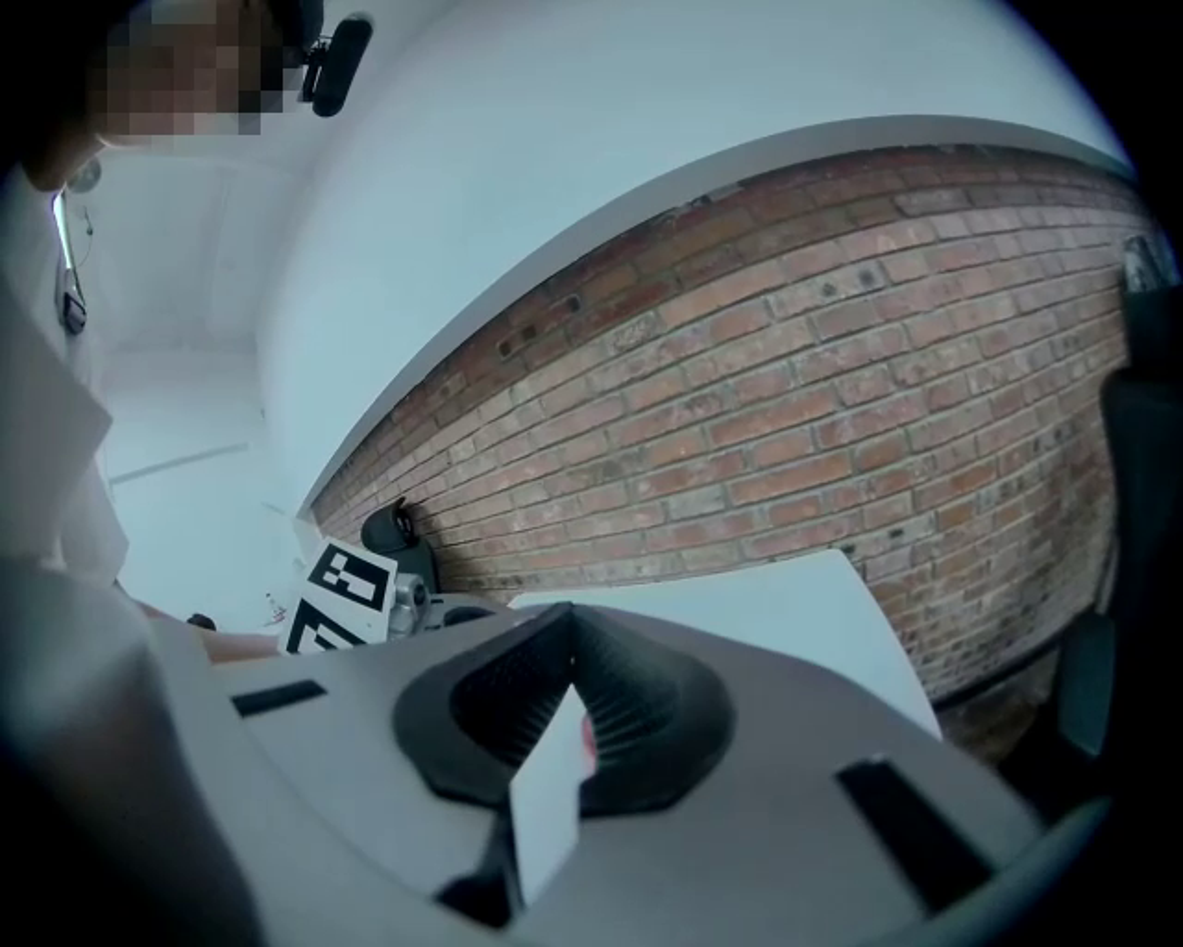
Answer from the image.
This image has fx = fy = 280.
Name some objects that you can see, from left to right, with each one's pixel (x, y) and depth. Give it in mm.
black and white marker: [365, 583]; 153 mm
black office chair: [389, 531]; 778 mm

